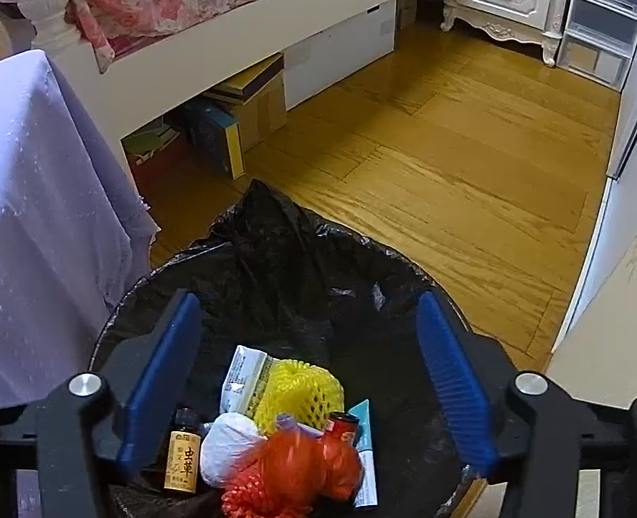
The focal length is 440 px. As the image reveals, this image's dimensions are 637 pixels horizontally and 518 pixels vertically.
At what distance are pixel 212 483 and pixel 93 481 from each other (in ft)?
0.942

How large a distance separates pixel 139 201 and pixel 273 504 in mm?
404

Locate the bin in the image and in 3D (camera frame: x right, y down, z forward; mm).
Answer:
(404, 299), at (64, 32, 331)

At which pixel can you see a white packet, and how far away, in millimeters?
(246,374), 349 millimeters

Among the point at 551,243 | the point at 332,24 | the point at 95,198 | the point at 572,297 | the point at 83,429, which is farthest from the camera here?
the point at 332,24

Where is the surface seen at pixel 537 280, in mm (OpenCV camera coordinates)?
(476, 62, 885)

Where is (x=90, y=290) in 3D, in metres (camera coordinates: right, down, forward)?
(-0.193, 0.032, 0.342)

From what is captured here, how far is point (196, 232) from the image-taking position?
3.183 ft

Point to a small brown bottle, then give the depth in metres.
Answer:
(183, 460), 0.299 metres

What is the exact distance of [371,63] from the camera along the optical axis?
1.480m

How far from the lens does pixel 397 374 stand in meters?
0.321

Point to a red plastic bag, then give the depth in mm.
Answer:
(310, 460), 274 mm

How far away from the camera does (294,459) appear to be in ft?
0.894

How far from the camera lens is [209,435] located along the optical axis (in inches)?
12.30

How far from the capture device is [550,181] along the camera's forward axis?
1.081 metres

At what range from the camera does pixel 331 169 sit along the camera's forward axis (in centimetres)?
111.7

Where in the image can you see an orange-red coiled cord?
(264, 507)

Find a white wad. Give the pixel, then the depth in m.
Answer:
(228,446), 0.300 m

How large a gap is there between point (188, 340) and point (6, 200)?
187 mm

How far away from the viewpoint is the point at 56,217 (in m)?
0.284

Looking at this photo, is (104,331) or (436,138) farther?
(436,138)

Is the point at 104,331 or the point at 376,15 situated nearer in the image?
the point at 104,331

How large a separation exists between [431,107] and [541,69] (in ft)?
2.098
